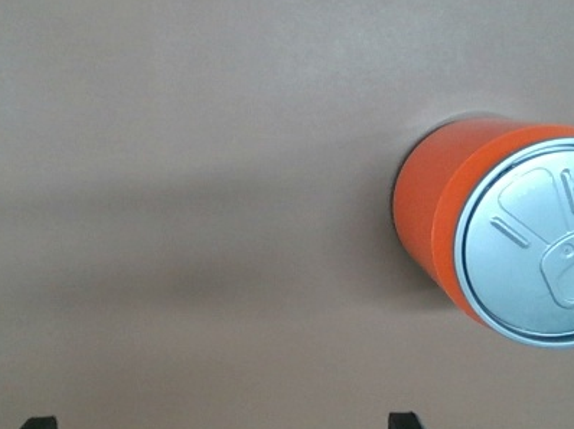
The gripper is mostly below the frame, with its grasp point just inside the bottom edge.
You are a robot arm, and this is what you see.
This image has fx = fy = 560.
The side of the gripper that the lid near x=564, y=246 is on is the right.
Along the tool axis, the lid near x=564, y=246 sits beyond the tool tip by 10.2 inches.
